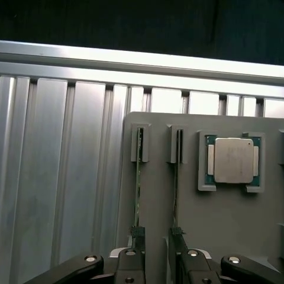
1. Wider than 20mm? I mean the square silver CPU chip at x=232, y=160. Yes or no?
yes
